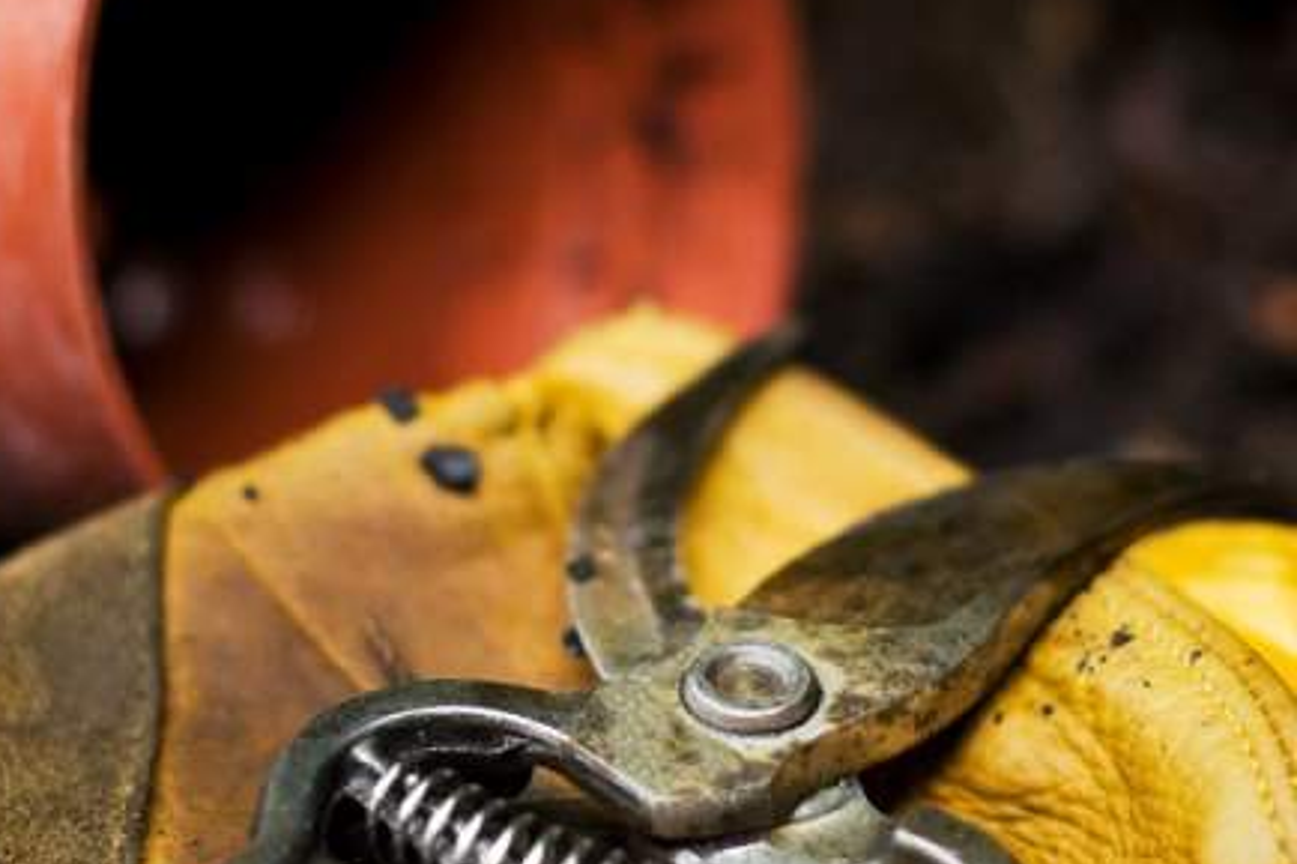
Along the viewing direction, how far away is the metal blade located at (649, 509)? Report lengths in cm. Roughly is fine. Answer: 34
